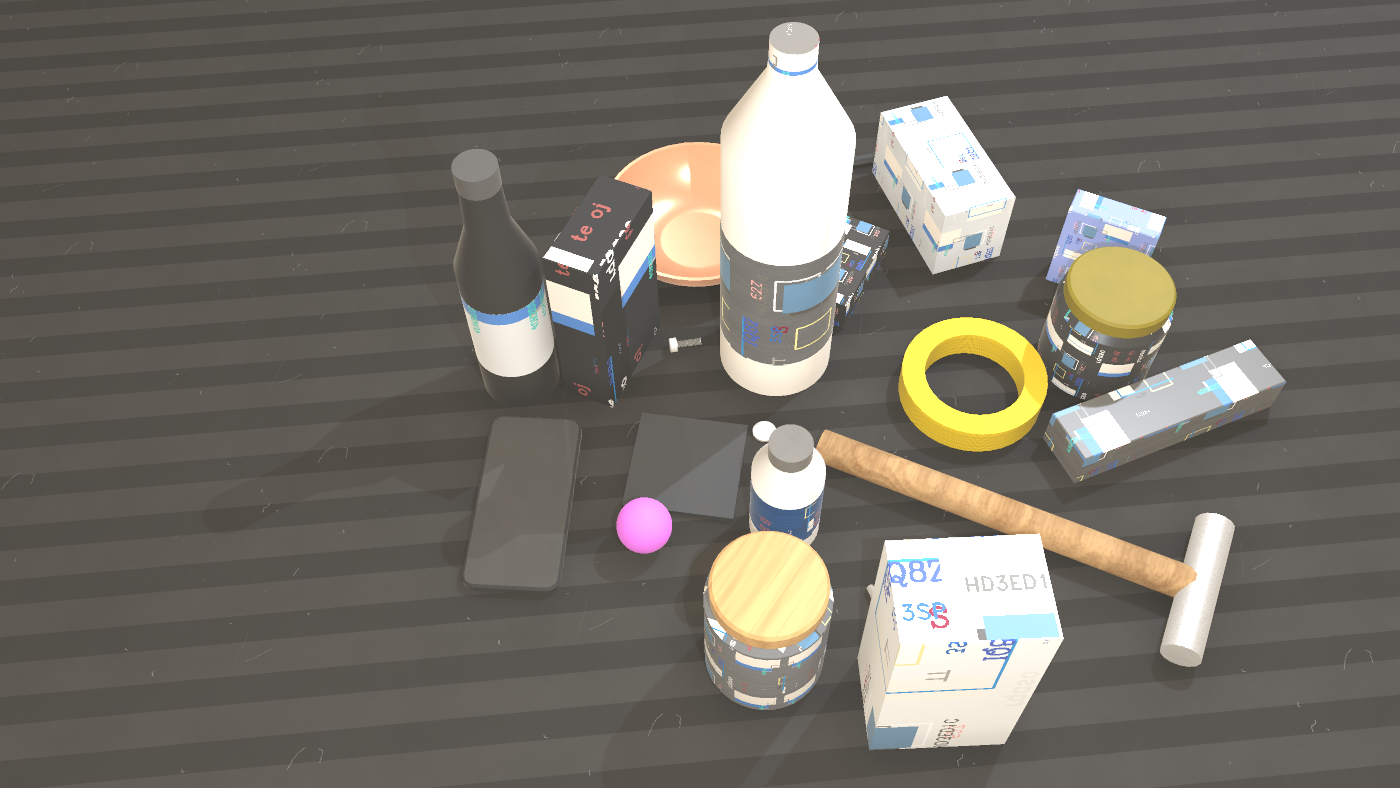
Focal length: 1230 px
Query: Let me know the depth of the tile at x=687, y=465. In centimetres, please. Roughly is fine.
Result: approximately 92 cm
Query: How far off is the bottle at x=787, y=484 from whoever took this picture in centimetres? Roughly is fine.
Result: approximately 82 cm
Query: How far is the surface at x=1020, y=111 to the box at x=604, y=289 in centimetres? Roughly is fine.
Result: approximately 50 cm
Query: Report the depth value at the surface at x=1079, y=306. In centimetres, please. Roughly is fine.
Result: approximately 89 cm
Query: What's the camera's distance to the box at x=604, y=289 in centimetres? Roughly is fine.
Result: approximately 85 cm
Query: Has the surface at x=374, y=408 got more than 200 cm of space between it and the camera? Return a boolean.
Result: false
